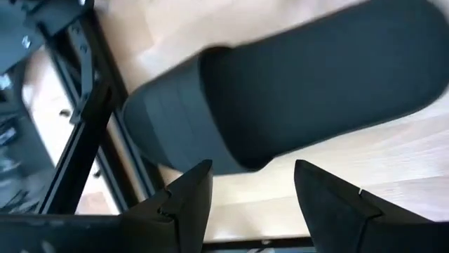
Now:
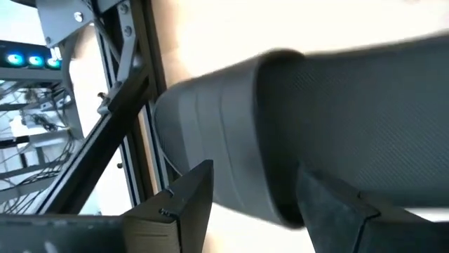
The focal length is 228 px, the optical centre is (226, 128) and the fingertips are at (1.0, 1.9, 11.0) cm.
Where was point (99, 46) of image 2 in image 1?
[55, 67]
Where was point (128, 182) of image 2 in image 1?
[109, 186]
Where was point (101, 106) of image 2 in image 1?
[73, 117]
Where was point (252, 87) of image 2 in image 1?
[199, 77]
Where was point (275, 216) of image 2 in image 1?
[239, 168]
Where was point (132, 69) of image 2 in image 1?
[94, 82]
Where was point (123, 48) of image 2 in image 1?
[82, 65]
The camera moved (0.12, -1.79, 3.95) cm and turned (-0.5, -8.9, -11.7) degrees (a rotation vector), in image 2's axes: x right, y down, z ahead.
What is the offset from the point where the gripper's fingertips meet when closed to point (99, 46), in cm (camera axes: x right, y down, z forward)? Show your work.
In image 1: (55, 67)
Lens distortion: small
Corrected for the turn = (55, 67) rotated by (0.5, 8.9, 11.7) degrees = (118, 43)
Parallax in x = 118 - 99 = 19 px
Pixels from centre = 118 - 226 = -108 px
Depth = (focal length * move right - pixels from centre * move ahead) / parallax = (228 * 0.12 - (-108) * 3.95) / 19 = (27.36 - (-426.6)) / 19 = 453.96 / 19 = 23.9 cm
Right of the camera = (x - centre x) * depth / focal length = (99 - 226) * 23.9 / 228 = -13.3 cm
Down from the camera = (y - centre y) * depth / focal length = (46 - 128) * 23.9 / 228 = -8.6 cm
Offset = (right, down, depth) - fingertips = (-13.3, -8.6, 23.9) - (1.0, 1.9, 11.0) = (-14.3, -10.5, 12.9) cm
Is that point where the fingertips would close? no
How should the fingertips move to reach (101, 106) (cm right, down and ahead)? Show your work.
In image 1: (73, 117)
Lens distortion: small
Corrected for the turn = (73, 117) rotated by (0.5, 8.9, 11.7) degrees = (125, 91)
Parallax in x = 125 - 101 = 24 px
Pixels from centre = 125 - 226 = -101 px
Depth = (focal length * move right - pixels from centre * move ahead) / parallax = (228 * 0.12 - (-101) * 3.95) / 24 = (27.36 - (-398.95)) / 24 = 426.31 / 24 = 17.8 cm
Right of the camera = (x - centre x) * depth / focal length = (101 - 226) * 17.8 / 228 = -9.8 cm
Down from the camera = (y - centre y) * depth / focal length = (106 - 128) * 17.8 / 228 = -1.7 cm
Offset = (right, down, depth) - fingertips = (-9.8, -1.7, 17.8) - (1.0, 1.9, 11.0) = (-10.8, -3.6, 6.8) cm
Is that point where the fingertips would close? no
